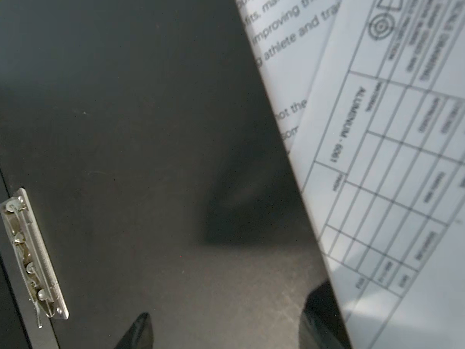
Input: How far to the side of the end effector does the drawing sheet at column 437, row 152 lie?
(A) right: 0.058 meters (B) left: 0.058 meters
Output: A
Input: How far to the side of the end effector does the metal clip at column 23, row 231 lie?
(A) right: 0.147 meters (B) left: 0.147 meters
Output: B
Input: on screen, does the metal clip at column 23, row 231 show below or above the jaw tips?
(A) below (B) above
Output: B
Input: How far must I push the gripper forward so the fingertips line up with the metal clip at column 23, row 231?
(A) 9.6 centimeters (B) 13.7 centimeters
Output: A
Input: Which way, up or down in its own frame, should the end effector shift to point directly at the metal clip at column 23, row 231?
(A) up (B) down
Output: B
